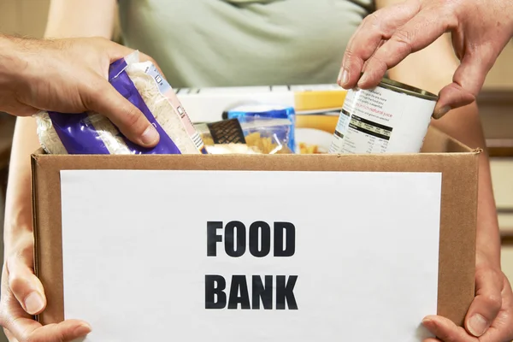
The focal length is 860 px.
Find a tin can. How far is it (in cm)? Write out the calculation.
Location: (384, 120)
Edges: (333, 134), (435, 103)
Apparent size = sqrt((435 - 333)^2 + (134 - 103)^2) = 107 px
True size ≈ 8.8 cm
Depth = focal length * true size / apparent size = 860 * 8.8 / 107 = 70.7 cm
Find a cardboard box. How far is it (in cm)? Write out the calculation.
Location: (421, 162)
Edges: (35, 203), (476, 203)
Apparent size = 476 - 35 = 441 px
True size ≈ 34.1 cm
Depth = focal length * true size / apparent size = 860 * 34.1 / 441 = 66.5 cm
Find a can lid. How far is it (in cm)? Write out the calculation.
Location: (407, 89)
Edges: (380, 82), (437, 98)
Apparent size = sqrt((437 - 380)^2 + (98 - 82)^2) = 59 px
True size ≈ 4.8 cm
Depth = focal length * true size / apparent size = 860 * 4.8 / 59 = 70.0 cm
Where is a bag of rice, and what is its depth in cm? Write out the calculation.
Location: (107, 133)
Edges: (38, 132), (182, 108)
Apparent size = sqrt((182 - 38)^2 + (132 - 108)^2) = 146 px
True size ≈ 11.9 cm
Depth = focal length * true size / apparent size = 860 * 11.9 / 146 = 70.1 cm
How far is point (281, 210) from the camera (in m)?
0.66
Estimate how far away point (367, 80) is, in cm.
70.2
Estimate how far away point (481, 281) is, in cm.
71.5
